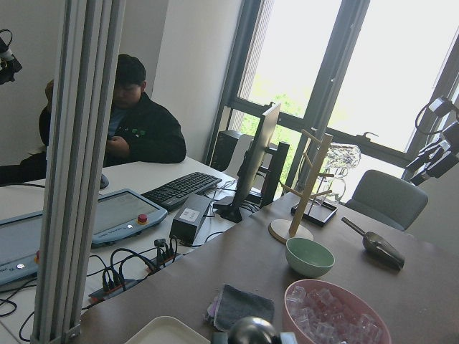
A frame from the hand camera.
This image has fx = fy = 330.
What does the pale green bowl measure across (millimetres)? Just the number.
128
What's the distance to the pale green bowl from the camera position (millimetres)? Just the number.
905
